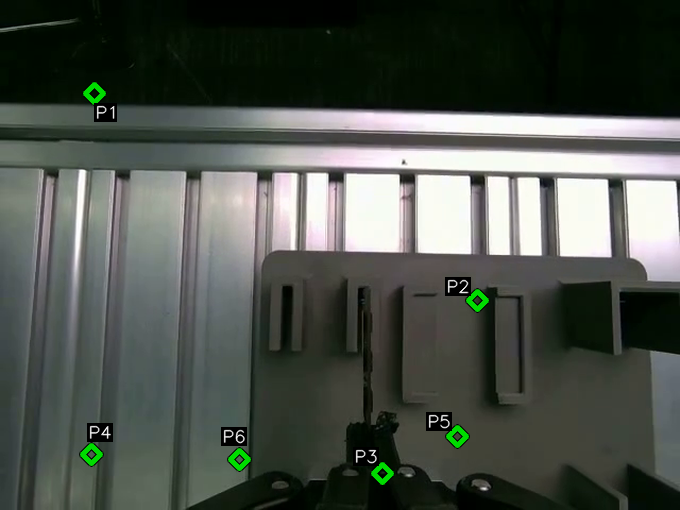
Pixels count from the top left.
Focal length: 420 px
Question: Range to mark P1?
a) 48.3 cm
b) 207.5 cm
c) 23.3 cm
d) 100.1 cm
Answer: d

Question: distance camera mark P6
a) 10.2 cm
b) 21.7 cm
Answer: b

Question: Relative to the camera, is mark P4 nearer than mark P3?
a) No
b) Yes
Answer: a

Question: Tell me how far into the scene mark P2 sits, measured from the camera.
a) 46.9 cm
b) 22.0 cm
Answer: b

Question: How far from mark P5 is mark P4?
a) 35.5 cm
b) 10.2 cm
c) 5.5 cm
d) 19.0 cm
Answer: d

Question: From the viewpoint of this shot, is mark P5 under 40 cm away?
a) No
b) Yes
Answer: b

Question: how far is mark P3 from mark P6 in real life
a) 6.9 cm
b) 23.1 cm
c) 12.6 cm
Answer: c

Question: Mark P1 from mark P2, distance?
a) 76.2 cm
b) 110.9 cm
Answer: b

